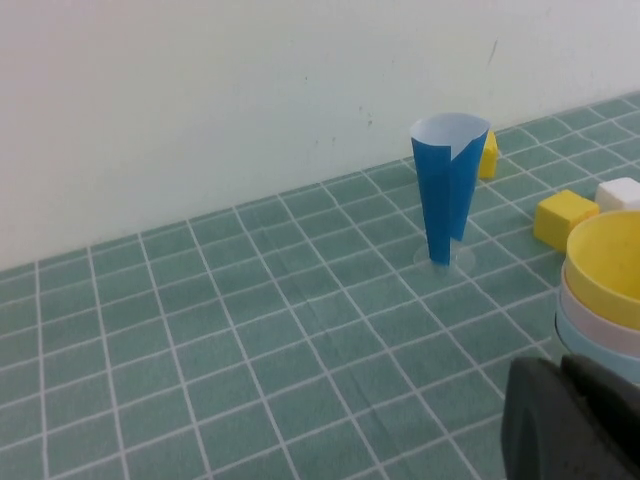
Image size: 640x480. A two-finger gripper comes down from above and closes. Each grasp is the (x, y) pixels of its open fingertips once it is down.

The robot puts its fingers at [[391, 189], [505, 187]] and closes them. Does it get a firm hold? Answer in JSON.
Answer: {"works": false, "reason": "slips"}

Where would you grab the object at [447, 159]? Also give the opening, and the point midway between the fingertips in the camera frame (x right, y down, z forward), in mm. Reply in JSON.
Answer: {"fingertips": [[396, 163], [501, 163]], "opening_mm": 80, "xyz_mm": [98, -65, 474]}

